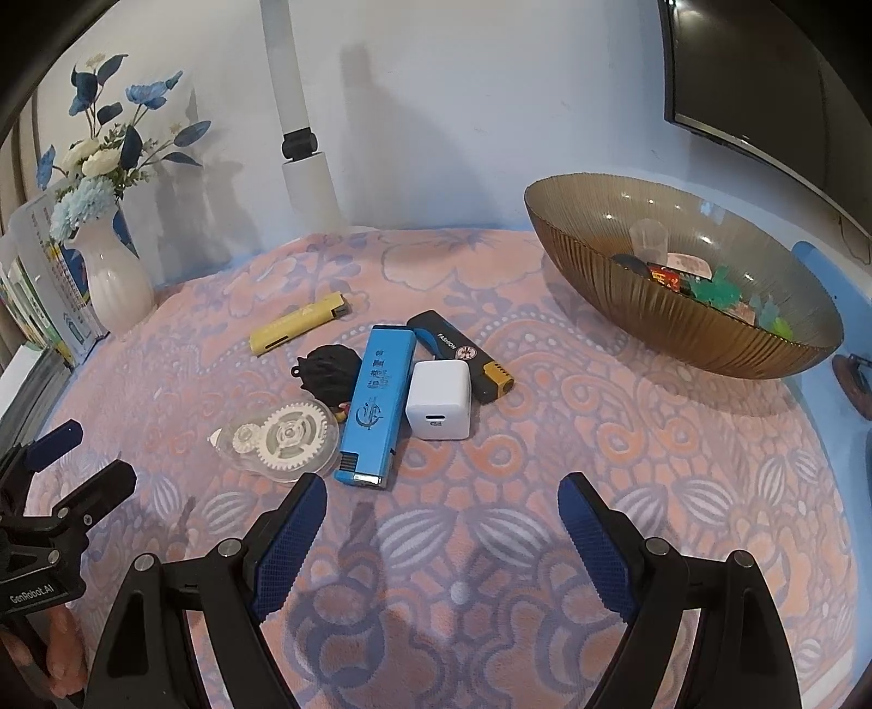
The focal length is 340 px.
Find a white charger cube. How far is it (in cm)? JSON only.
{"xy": [438, 399], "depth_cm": 14.4}
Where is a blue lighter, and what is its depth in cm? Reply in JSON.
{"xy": [375, 402], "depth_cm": 15.4}
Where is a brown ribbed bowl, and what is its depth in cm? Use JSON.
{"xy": [708, 338], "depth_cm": 11.6}
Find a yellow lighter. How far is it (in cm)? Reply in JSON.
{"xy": [297, 322], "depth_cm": 22.7}
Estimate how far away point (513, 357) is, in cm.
19.3
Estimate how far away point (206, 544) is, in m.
0.12
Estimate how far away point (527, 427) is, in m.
0.16
